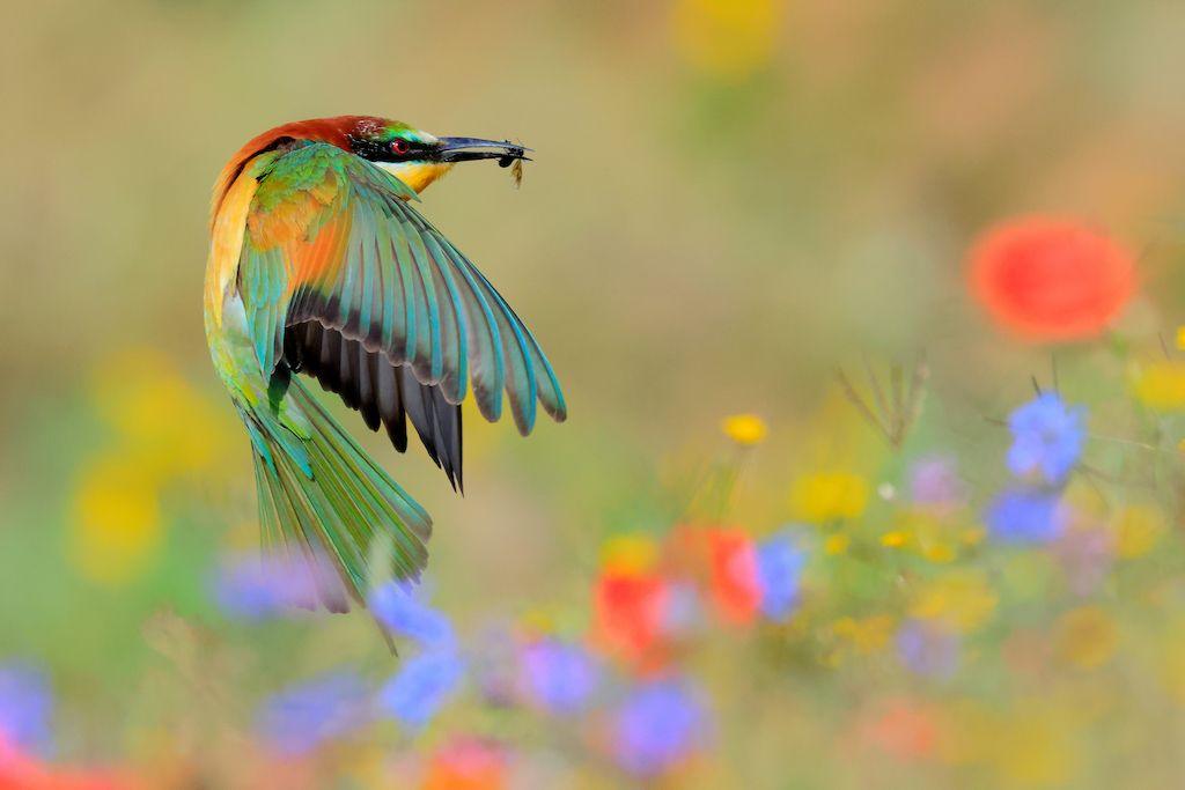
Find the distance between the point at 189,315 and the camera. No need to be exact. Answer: Approximately 68 inches.
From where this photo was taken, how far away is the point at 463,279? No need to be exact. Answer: Approximately 30 inches.
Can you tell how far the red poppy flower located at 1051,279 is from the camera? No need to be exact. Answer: Approximately 46 inches.
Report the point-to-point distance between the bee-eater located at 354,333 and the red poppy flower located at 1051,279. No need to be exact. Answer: Approximately 20 inches.
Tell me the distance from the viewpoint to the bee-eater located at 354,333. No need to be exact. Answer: Approximately 30 inches.
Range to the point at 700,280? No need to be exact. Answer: Approximately 65 inches.
